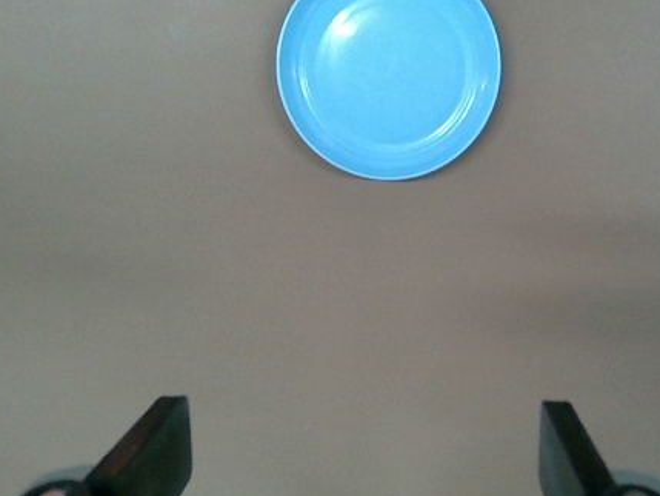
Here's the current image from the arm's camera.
how far from the blue plate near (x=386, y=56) are the gripper tips right now
[centimetres] Tell me briefly. Answer: 42.1 cm away.
